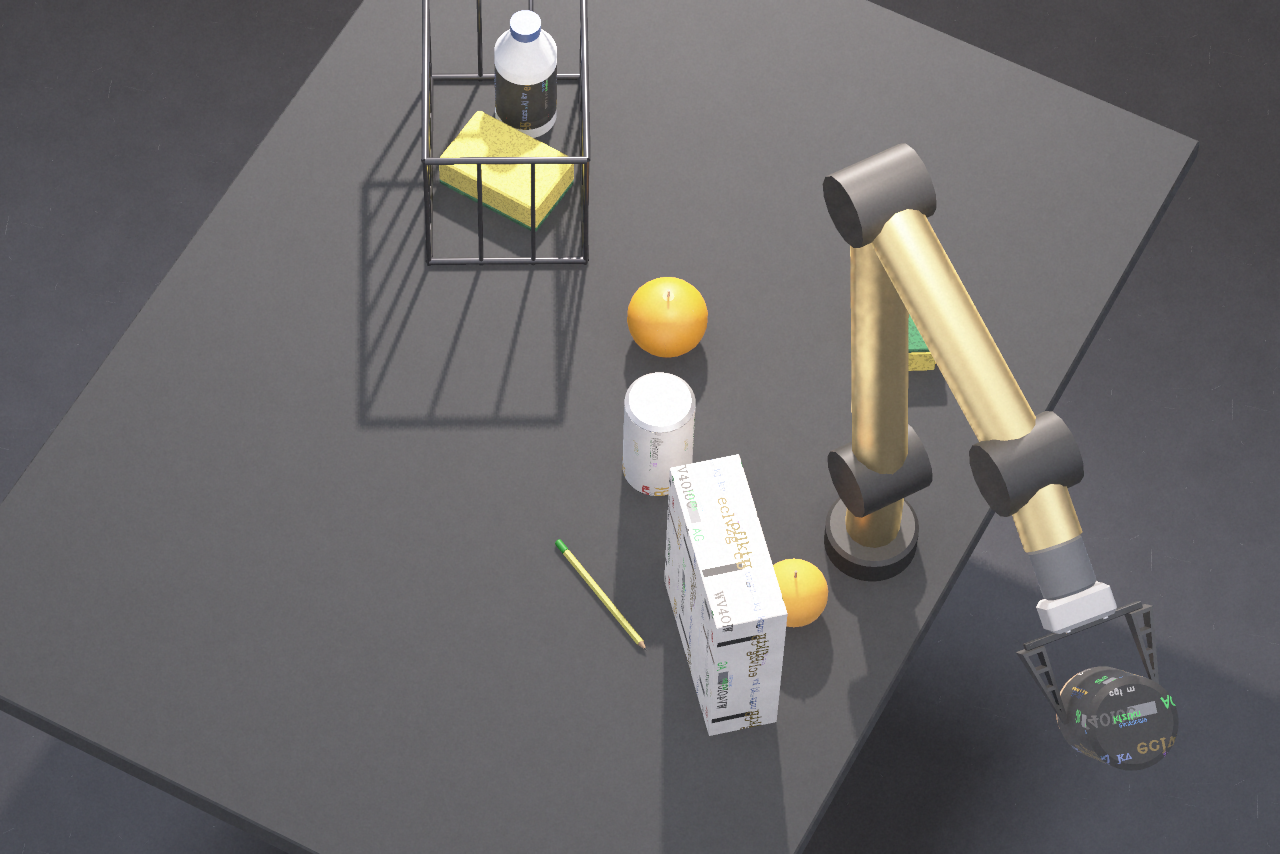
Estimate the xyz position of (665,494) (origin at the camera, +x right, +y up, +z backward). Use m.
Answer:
(0.024, -0.064, -3.910)

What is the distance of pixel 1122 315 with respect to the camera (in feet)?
15.721

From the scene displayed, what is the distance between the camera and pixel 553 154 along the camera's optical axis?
13.376 feet

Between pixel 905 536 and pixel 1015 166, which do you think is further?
pixel 1015 166

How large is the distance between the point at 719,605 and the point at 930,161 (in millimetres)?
698

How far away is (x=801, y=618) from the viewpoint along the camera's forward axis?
3.807 metres

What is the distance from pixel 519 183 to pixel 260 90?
958mm

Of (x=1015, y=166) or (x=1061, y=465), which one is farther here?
(x=1015, y=166)

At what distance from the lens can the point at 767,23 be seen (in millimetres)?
4220

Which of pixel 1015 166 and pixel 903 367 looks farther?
pixel 1015 166

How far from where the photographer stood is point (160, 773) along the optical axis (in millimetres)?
3748

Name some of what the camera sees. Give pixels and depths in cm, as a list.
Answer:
- can (657, 431): 381.4 cm
- bottle (526, 76): 404.9 cm

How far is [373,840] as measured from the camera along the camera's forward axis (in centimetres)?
371.6

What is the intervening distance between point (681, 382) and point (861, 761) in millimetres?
779

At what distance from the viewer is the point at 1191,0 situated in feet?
16.539

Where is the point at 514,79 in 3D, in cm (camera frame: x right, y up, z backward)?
(-12.3, 34.1, -405.6)

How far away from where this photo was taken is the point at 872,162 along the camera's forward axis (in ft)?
11.400

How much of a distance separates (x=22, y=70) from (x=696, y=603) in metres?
1.591
